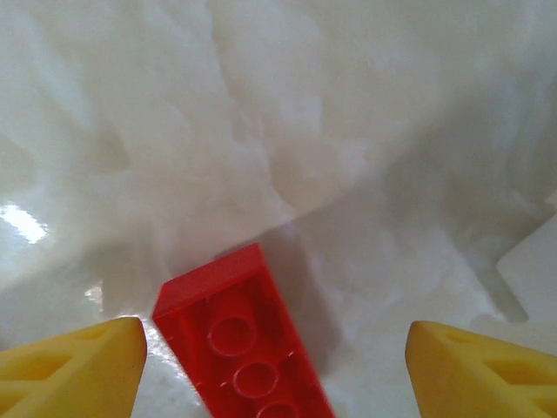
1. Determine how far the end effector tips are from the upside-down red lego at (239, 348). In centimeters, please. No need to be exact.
1 centimeter
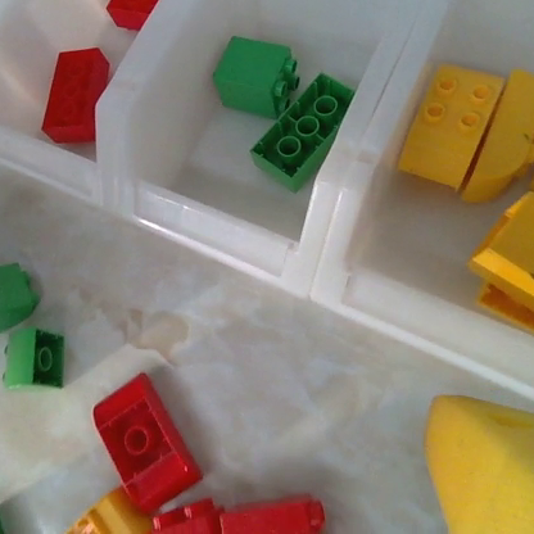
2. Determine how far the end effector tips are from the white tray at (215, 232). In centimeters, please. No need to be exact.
17 centimeters
